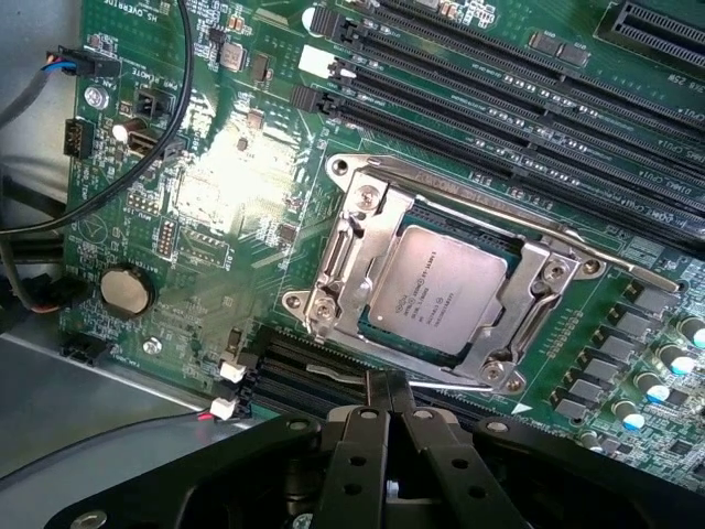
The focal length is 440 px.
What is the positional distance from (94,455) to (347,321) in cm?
10.5

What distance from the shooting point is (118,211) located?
0.165 m

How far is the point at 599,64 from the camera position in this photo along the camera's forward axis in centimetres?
12.6

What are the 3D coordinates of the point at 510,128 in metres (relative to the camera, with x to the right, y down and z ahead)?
(0.049, -0.043, 0.133)

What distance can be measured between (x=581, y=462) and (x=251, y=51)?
14.2cm

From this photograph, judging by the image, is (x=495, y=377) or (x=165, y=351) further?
(x=165, y=351)

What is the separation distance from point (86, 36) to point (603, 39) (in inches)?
6.34

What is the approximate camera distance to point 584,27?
0.123 m

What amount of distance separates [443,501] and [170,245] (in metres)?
0.136

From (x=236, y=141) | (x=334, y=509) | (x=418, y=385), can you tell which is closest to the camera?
(x=334, y=509)

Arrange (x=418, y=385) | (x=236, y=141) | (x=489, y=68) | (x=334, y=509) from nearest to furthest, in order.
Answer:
(x=334, y=509) < (x=489, y=68) < (x=236, y=141) < (x=418, y=385)

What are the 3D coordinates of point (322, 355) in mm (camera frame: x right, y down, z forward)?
(-12, 34, 174)

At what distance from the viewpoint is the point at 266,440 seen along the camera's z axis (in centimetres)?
9.4

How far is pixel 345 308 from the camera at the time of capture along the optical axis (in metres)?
0.160

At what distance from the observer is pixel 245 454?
0.089m

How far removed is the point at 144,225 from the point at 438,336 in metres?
0.119

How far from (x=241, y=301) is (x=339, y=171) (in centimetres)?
6.6

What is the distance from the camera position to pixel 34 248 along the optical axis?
0.180 meters

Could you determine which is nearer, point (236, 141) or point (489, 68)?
point (489, 68)

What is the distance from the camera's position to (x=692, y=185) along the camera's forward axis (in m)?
0.134

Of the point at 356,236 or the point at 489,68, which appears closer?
the point at 489,68

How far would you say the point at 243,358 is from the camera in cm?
16.0

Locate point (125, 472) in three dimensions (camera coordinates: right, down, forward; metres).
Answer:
(-0.083, 0.074, 0.156)
